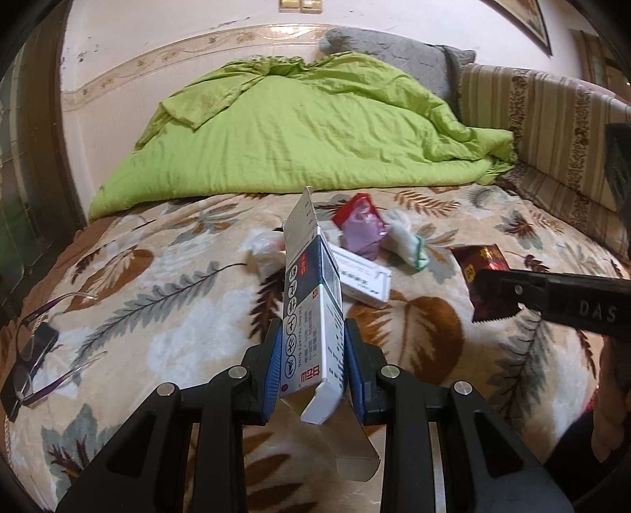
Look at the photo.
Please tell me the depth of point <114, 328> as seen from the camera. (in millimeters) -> It's roughly 192 millimeters from the lens.
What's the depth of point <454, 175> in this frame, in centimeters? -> Point <454, 175> sits about 56 centimeters away.
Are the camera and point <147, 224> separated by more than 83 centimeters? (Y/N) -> N
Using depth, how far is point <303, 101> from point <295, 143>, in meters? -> 0.17 meters
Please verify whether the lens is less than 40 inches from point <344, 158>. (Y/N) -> Y
